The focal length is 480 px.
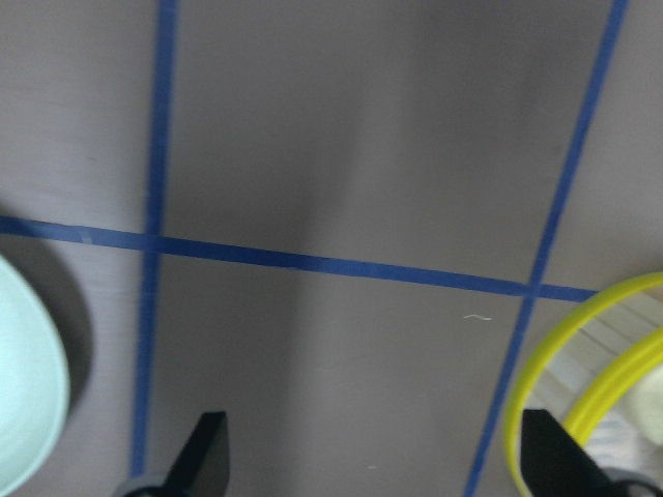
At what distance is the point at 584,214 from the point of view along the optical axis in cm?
30.9

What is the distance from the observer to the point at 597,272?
32.4 cm

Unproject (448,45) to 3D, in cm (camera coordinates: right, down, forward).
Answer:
(6.2, -11.2, 26.3)

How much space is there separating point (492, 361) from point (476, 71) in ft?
0.63

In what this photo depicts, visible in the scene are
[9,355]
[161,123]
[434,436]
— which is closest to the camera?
[161,123]

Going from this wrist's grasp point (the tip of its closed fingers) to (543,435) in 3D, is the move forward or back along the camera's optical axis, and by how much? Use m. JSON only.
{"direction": "back", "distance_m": 0.030}

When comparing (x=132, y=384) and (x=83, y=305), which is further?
(x=132, y=384)

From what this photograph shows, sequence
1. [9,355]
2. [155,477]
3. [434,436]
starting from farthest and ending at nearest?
1. [434,436]
2. [155,477]
3. [9,355]

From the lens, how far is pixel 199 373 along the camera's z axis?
0.30 metres

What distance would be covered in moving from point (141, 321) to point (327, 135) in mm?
154

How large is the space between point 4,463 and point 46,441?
0.04 meters

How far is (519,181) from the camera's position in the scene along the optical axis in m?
0.29

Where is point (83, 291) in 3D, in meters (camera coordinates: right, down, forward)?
(-0.144, 0.025, 0.272)

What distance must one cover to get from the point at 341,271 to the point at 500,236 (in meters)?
0.10

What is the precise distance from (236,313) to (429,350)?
13.0cm

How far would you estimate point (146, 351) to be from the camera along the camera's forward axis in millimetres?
290

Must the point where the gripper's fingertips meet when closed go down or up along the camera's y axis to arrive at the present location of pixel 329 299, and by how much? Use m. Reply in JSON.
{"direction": "up", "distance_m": 0.026}

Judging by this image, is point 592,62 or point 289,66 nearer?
point 289,66

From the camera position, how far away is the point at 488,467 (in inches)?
14.23

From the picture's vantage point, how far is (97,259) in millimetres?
268

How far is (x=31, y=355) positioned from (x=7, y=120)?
5.12 inches

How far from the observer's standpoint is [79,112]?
0.801 feet

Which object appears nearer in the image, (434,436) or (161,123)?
(161,123)

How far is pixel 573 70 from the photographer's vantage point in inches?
11.00

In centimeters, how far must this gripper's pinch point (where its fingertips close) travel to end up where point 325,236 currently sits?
14.2

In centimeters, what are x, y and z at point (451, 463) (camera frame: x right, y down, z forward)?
(8.5, 16.0, 35.5)

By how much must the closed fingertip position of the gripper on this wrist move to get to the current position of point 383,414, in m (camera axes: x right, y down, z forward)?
(0.021, 0.057, 0.171)
